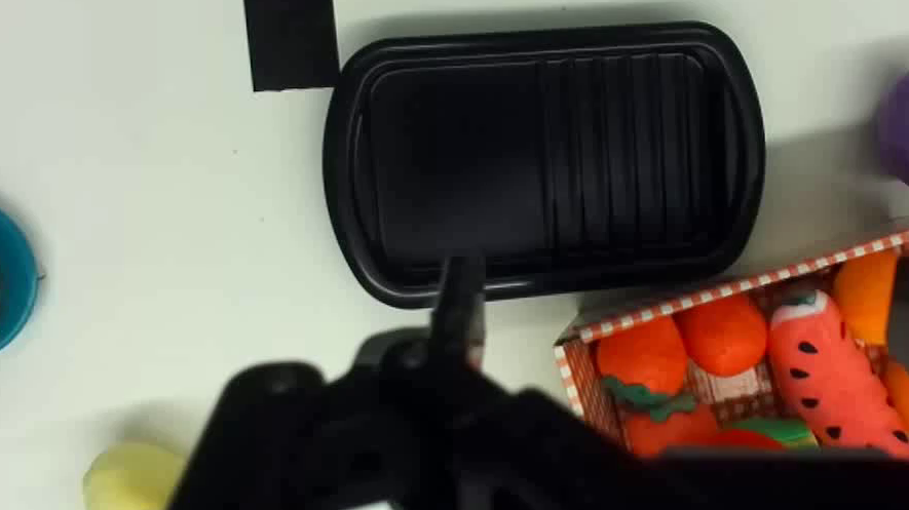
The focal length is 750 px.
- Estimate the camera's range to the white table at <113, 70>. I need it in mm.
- 426 mm
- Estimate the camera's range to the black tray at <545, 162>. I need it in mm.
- 466 mm
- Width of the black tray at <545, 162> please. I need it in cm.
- 15.8 cm
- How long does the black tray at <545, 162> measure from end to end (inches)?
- 10.3 in
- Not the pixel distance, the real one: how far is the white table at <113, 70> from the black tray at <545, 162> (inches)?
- 10.0 in
